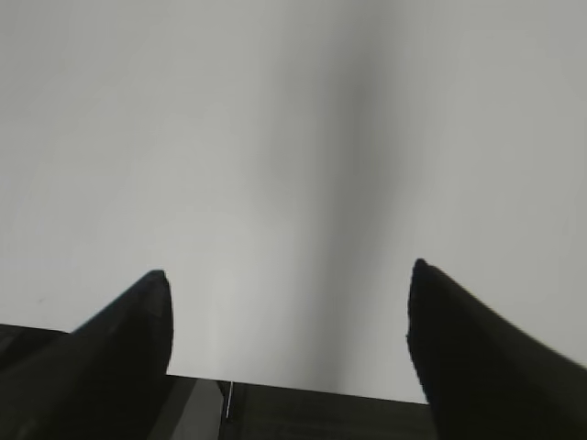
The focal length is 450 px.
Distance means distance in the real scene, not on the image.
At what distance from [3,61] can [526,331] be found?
48.3 centimetres

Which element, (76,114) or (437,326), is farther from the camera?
(76,114)

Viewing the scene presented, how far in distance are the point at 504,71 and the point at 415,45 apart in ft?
0.260

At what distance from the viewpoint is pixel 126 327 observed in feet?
0.293

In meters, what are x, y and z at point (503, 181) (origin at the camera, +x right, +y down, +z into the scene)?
(0.175, -0.019, 0.380)

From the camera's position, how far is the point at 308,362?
372 millimetres

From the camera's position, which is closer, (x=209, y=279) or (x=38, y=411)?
(x=38, y=411)

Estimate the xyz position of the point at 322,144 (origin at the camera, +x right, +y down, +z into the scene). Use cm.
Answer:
(2.2, -4.9, 37.5)

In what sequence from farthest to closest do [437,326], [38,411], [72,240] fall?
[72,240], [437,326], [38,411]

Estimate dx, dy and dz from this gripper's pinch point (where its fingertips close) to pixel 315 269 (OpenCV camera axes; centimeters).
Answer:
(1.7, 2.9, 25.2)

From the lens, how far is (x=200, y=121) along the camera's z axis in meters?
0.372

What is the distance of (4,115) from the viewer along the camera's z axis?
366 millimetres

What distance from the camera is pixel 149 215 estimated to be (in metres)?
0.369

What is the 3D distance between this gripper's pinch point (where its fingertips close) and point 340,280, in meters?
0.259

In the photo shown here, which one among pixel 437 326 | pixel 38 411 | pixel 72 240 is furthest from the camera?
pixel 72 240

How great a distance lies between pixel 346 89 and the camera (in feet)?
1.237

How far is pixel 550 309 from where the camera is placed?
1.248 ft

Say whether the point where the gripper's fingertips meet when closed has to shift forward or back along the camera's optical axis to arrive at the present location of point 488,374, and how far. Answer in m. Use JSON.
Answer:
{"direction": "back", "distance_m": 0.042}

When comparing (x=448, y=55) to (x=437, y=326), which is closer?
(x=437, y=326)

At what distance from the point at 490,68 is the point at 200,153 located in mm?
253

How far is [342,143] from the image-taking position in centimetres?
37.6

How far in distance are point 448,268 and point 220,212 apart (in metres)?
0.196

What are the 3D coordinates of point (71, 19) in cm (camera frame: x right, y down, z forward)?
(-18.3, -15.0, 37.0)

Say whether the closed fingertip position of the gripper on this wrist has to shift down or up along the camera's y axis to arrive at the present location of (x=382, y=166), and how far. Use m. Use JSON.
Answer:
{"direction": "up", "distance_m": 0.057}

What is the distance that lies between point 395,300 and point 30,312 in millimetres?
296

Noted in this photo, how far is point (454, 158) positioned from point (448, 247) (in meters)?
0.075

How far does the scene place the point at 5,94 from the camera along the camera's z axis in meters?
0.366
